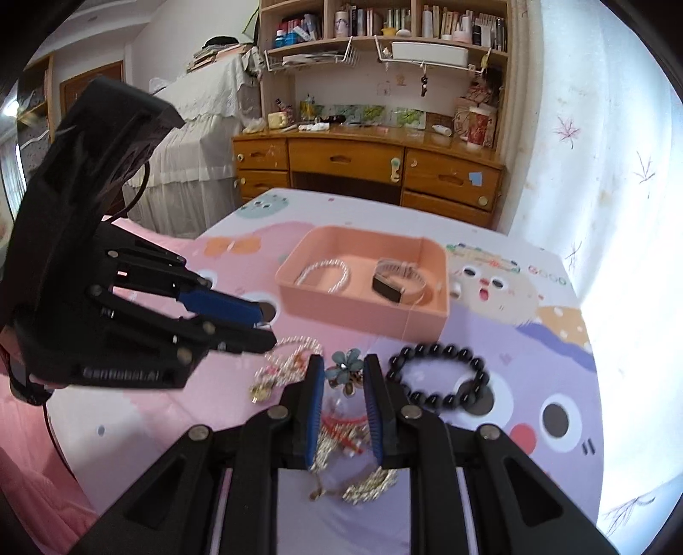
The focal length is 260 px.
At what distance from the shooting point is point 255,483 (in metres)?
0.05

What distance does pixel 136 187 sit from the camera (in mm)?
1406

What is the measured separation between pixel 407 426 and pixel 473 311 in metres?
0.26

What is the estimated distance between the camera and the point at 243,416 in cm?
19.9

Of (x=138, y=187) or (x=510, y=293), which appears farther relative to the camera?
(x=138, y=187)

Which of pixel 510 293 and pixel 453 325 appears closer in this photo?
pixel 453 325

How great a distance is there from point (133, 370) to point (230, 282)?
0.896 ft

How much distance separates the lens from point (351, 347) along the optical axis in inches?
10.07

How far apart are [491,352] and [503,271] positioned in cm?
16.7

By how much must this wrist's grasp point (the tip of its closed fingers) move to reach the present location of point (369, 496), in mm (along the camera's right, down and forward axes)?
(19, 112, 19)

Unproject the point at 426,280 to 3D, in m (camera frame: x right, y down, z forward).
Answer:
(0.108, -0.018, 0.326)

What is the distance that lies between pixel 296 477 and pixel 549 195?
24.53 inches

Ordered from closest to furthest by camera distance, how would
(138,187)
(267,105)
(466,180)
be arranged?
1. (466,180)
2. (267,105)
3. (138,187)

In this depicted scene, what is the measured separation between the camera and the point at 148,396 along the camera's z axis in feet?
0.66

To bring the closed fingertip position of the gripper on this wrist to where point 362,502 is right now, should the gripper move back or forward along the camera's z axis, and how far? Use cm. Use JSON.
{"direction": "forward", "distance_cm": 1.9}

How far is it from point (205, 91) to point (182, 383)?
5.215 feet

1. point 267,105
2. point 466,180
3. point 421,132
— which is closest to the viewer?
point 466,180

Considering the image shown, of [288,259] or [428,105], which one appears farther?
[428,105]

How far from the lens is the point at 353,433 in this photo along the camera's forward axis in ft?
0.61

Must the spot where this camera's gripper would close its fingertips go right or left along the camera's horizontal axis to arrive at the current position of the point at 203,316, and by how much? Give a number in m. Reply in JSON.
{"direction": "left", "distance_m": 0.074}

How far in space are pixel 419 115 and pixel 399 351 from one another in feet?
4.37

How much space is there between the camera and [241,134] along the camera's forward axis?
1011 mm

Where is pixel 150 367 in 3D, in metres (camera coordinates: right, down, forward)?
(-0.073, 0.028, 0.076)

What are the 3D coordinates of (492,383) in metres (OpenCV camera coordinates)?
(0.148, 0.088, 0.217)

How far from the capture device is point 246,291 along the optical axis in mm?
318

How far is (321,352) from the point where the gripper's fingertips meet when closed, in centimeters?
12.3

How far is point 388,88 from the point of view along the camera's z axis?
1.04 m
